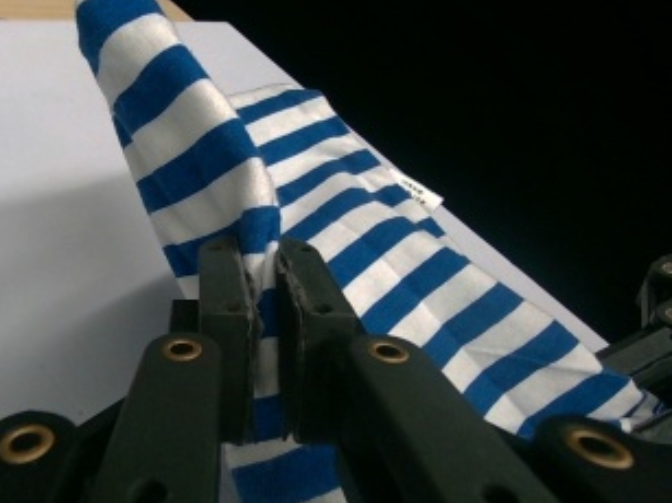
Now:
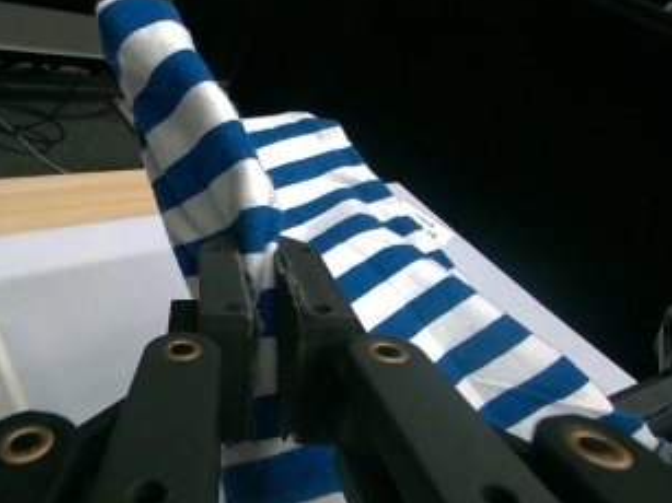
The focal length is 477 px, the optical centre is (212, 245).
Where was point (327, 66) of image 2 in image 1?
out of view
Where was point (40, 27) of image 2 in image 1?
out of view
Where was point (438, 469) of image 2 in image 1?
on the gripper
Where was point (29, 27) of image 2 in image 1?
out of view
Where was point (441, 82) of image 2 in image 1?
out of view
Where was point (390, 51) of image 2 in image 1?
out of view
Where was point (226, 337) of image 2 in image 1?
on the gripper
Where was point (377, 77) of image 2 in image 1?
out of view
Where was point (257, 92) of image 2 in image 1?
out of view
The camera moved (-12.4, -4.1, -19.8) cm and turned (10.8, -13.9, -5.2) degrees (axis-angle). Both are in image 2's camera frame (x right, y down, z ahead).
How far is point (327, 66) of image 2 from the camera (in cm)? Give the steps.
Match in image 1: out of view, so can't triangulate
Estimated depth ≈ 157.4 cm
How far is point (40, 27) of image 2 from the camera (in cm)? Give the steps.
Match in image 1: out of view, so can't triangulate
Estimated depth ≈ 158.5 cm
